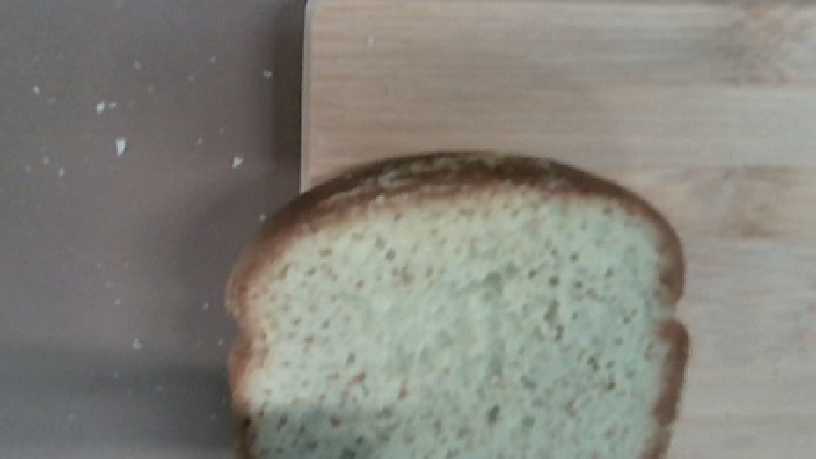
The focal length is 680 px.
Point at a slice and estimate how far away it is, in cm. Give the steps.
Pixel: (458, 315)
Endpoints: (238, 419), (685, 357)
Span in the image = √((685 − 238)² + (419 − 357)²) = 451 px
Actual span ≈ 10.6 cm
Distance = focal length × actual span ÷ span in the image = 680 × 10.6 ÷ 451 = 16.0 cm
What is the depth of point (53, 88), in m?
0.155
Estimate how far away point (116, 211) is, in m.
0.170
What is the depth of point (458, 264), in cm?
14.5
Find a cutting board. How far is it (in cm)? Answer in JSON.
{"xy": [730, 109], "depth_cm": 15.2}
